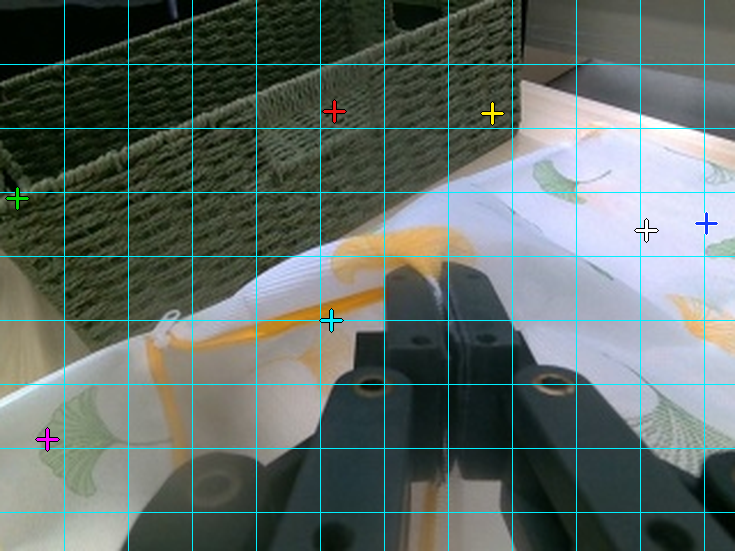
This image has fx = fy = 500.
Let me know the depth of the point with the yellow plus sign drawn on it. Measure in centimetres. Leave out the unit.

40.1

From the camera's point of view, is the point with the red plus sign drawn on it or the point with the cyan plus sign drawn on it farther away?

point with the red plus sign drawn on it

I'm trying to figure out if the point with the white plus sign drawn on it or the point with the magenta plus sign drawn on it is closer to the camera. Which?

point with the magenta plus sign drawn on it

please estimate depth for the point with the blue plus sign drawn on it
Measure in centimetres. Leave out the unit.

30.9

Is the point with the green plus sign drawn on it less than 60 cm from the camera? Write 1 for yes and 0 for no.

1

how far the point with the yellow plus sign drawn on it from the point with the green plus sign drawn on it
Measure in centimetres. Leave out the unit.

32.6

